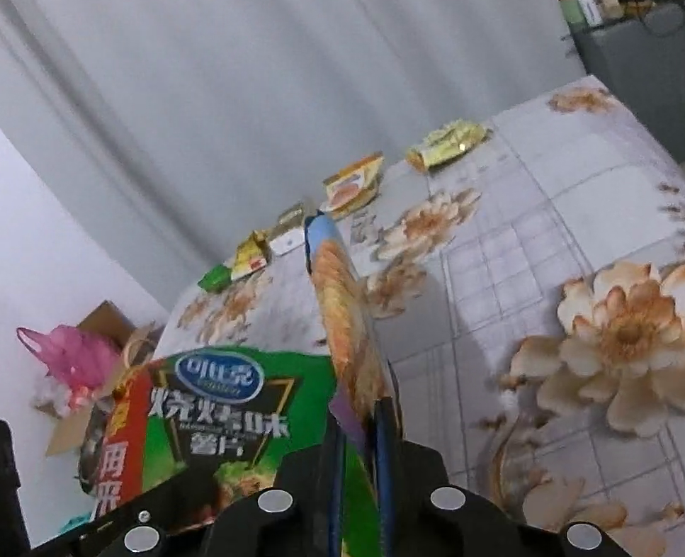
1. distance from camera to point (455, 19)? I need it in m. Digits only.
0.858
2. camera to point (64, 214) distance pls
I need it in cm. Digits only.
111.2
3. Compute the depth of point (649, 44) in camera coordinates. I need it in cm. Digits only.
68.2
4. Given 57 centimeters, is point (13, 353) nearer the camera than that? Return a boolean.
false
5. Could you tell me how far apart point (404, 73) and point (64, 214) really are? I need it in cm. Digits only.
103.2
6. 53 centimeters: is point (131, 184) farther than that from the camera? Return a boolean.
true
